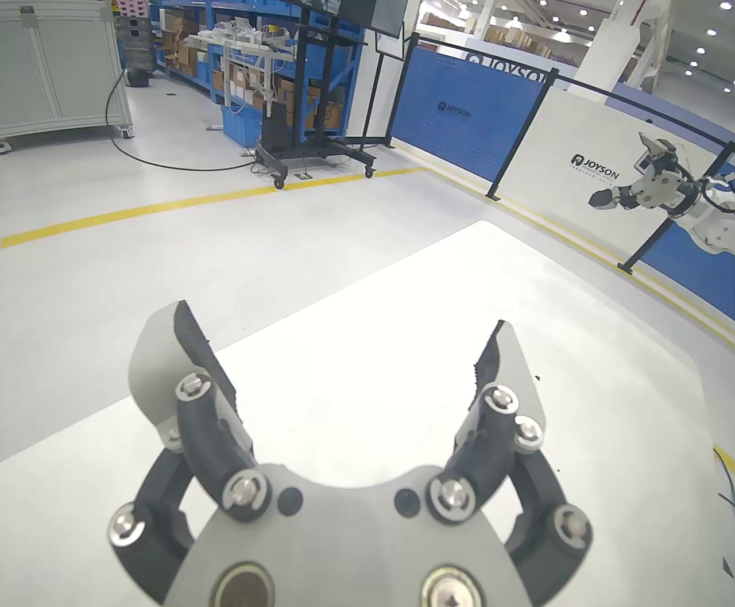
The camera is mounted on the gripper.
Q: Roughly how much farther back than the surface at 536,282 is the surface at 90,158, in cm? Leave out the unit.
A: 123
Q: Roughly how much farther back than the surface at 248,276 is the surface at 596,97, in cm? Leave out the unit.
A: 88
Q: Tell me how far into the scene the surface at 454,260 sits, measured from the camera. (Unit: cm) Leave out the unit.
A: 56
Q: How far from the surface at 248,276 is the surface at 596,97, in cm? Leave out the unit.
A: 326
